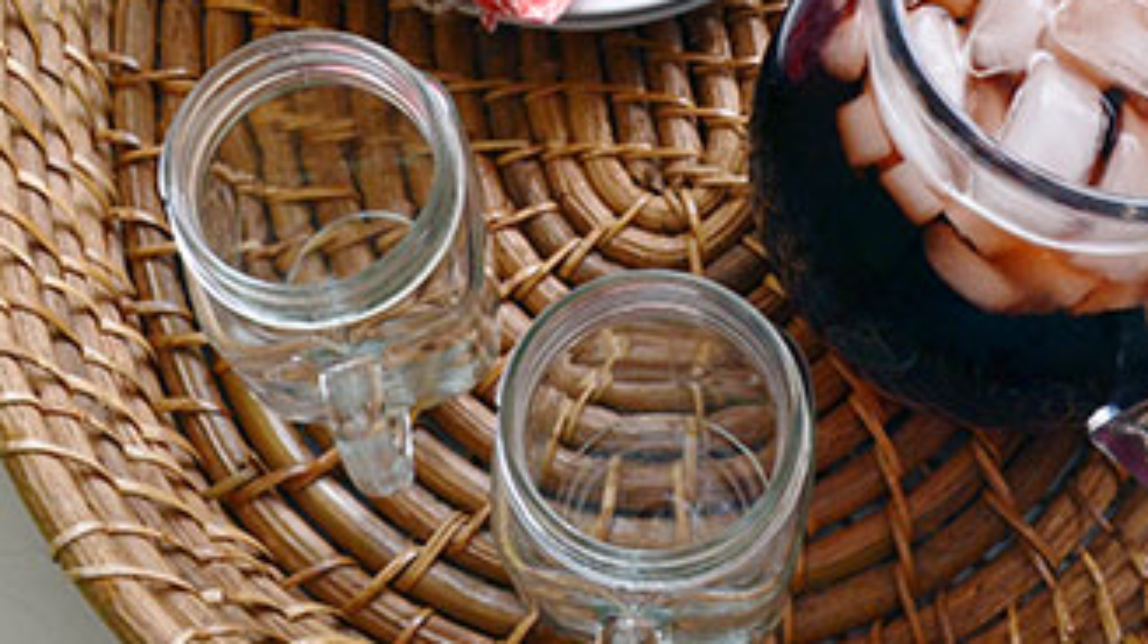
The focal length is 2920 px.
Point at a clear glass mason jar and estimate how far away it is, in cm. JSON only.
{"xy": [334, 239], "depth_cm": 87.2}
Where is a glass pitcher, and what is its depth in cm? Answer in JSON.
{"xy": [1090, 131], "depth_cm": 74.9}
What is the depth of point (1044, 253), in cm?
75.0
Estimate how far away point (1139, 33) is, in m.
0.759
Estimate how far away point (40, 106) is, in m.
0.888
